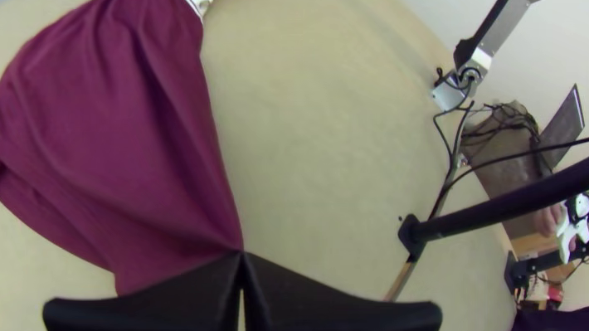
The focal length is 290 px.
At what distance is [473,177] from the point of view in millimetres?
512

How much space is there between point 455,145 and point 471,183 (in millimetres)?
88

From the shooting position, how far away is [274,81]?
373 mm

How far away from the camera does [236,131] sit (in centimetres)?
32.1

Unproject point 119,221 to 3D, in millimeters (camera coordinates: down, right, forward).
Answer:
(51, -158, 222)

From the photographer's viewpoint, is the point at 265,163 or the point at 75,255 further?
the point at 265,163

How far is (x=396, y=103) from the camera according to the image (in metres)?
0.470

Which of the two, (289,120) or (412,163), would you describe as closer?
(289,120)

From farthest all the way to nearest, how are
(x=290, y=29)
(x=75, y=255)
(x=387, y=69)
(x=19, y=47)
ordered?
(x=387, y=69) → (x=290, y=29) → (x=19, y=47) → (x=75, y=255)

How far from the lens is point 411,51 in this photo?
582 mm

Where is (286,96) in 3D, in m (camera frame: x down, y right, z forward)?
(-0.091, -0.009, 0.371)

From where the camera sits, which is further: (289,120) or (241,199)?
(289,120)

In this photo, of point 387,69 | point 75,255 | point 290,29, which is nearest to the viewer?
point 75,255

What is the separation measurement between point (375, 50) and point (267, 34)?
0.741 feet

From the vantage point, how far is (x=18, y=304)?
152 mm

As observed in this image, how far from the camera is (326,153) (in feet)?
1.186

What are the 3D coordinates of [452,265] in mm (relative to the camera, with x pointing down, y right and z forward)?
(154, 267, 398)

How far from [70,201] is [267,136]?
0.748ft

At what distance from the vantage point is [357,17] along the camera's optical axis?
54.1 cm

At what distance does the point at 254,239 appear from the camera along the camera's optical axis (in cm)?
28.3

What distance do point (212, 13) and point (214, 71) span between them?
0.123 m

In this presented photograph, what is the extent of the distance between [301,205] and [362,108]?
0.639ft

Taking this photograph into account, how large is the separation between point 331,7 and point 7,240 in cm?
63.8
